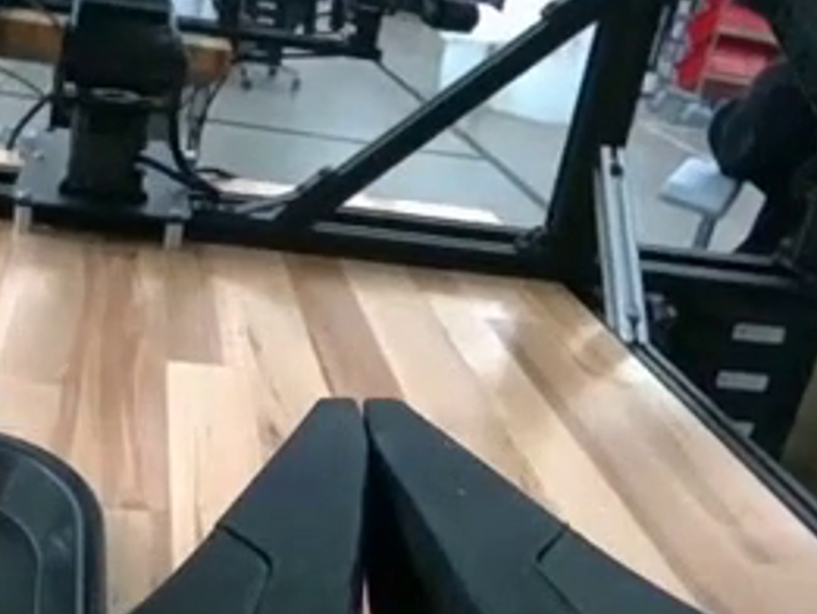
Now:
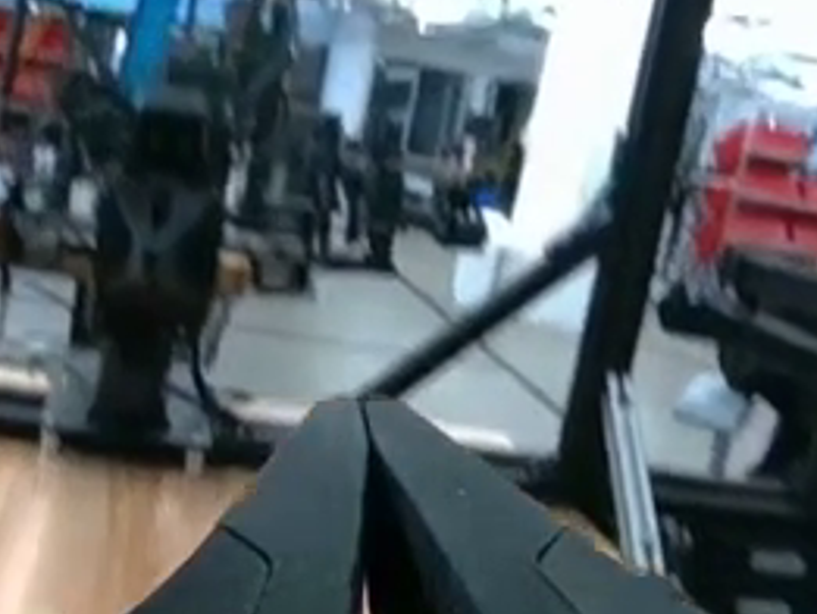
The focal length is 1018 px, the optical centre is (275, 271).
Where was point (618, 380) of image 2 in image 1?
[611, 154]
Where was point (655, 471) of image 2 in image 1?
[643, 245]
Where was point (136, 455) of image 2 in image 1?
[112, 231]
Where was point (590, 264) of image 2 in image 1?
[587, 34]
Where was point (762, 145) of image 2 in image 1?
out of view
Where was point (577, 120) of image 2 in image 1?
out of view
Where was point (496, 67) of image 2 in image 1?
out of view
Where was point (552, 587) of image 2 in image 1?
on the gripper
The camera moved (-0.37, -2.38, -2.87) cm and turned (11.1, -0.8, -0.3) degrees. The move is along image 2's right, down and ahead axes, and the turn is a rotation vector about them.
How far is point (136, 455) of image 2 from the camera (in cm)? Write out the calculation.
Same point in image 1: (112, 231)
Lens distortion: small
Corrected for the turn = (112, 231) rotated by (-11.1, 0.8, 0.3) degrees = (125, 429)
Parallax in y = 429 - 455 = -26 px
Pixels from centre = 429 - 271 = 158 px
Depth = (focal length × move down - pixels from centre × move ahead) / parallax = (1018 × (-2.38) - 158 × (-2.87)) / (-26) = (-2422.84 - (-453.46)) / (-26) = -1969.38 / (-26) = 75.7 cm
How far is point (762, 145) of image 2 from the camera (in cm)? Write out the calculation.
Same point in image 1: out of view, so can't triangulate
Depth by eye ≈ 518.6 cm
